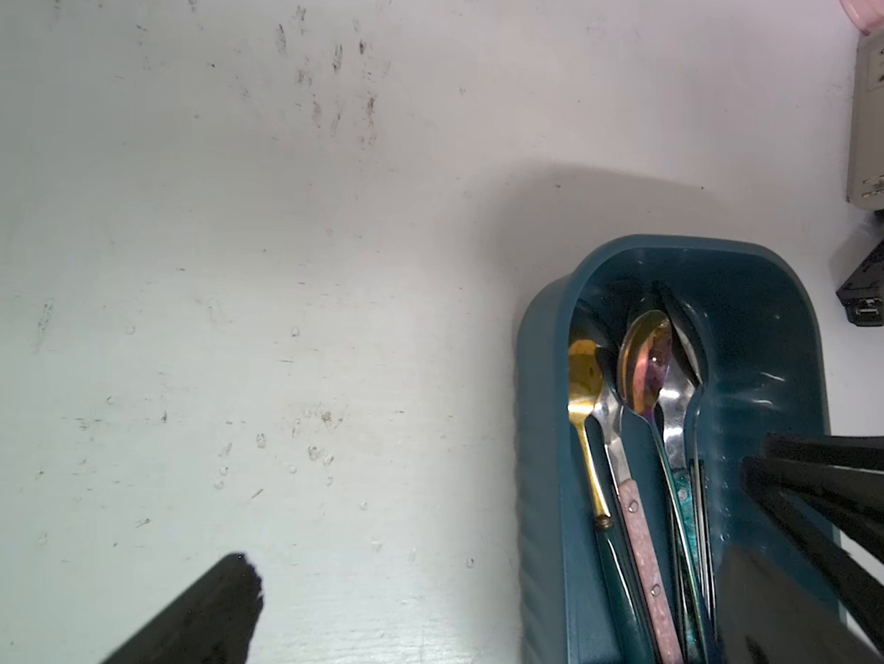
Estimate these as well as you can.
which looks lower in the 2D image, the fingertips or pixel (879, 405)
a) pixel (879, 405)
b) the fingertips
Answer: b) the fingertips
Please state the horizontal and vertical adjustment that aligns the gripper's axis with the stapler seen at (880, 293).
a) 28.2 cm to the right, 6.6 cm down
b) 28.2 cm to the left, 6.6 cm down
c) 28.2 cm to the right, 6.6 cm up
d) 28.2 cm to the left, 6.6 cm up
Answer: a) 28.2 cm to the right, 6.6 cm down
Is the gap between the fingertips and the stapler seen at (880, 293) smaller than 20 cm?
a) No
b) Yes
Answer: a) No
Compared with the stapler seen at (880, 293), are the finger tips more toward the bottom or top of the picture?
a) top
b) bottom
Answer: b) bottom
